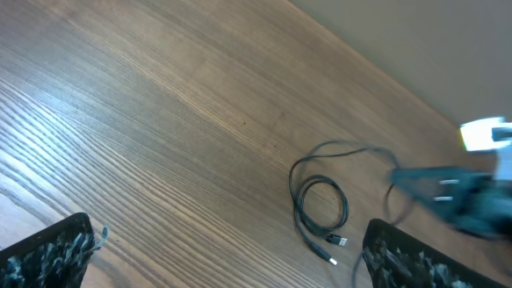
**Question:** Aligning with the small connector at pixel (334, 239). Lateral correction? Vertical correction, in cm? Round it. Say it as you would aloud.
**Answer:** sixteen centimetres to the right and twenty-eight centimetres down

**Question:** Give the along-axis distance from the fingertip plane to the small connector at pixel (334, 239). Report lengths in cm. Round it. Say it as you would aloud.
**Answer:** twenty-six centimetres

